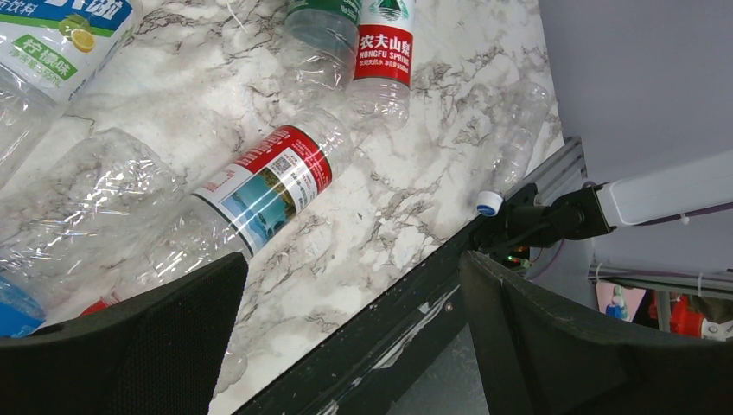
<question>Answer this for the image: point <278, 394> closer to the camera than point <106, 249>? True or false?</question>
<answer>False</answer>
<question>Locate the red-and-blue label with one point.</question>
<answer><259, 187></answer>
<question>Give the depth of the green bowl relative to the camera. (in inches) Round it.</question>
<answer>Can't see any green bowl</answer>
